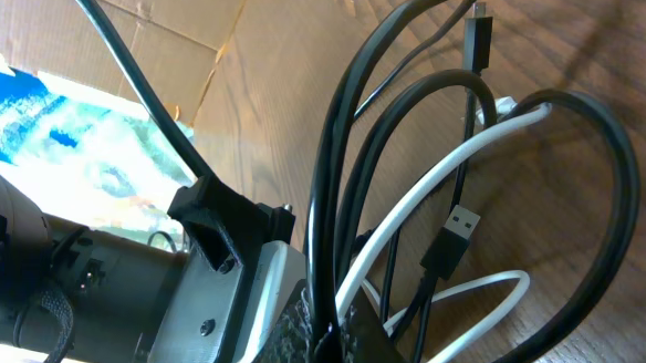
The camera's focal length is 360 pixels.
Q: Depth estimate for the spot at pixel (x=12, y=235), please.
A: Roughly 10.8 cm from the viewpoint.
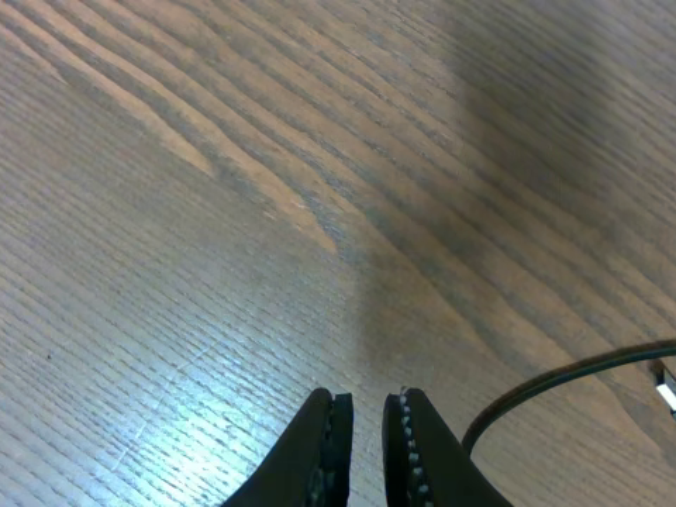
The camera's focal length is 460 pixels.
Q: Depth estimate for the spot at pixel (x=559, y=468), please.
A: Roughly 18.1 cm from the viewpoint.
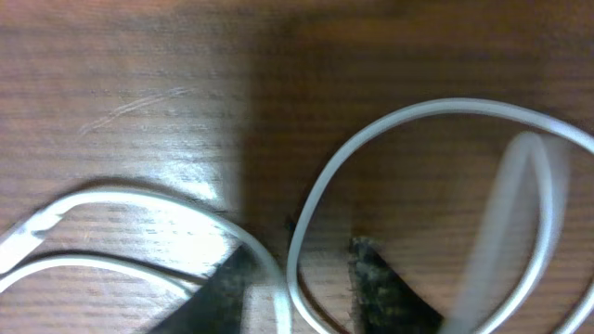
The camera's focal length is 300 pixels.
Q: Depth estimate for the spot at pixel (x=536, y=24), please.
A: Roughly 7.3 cm from the viewpoint.
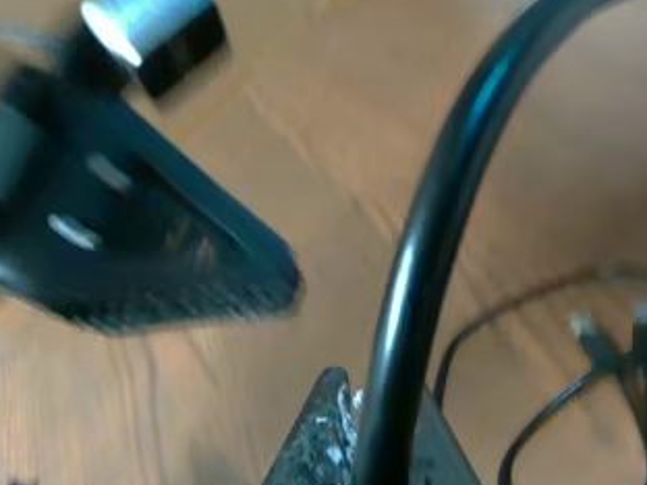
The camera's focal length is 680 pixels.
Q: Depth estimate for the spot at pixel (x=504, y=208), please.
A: Roughly 48.0 cm from the viewpoint.
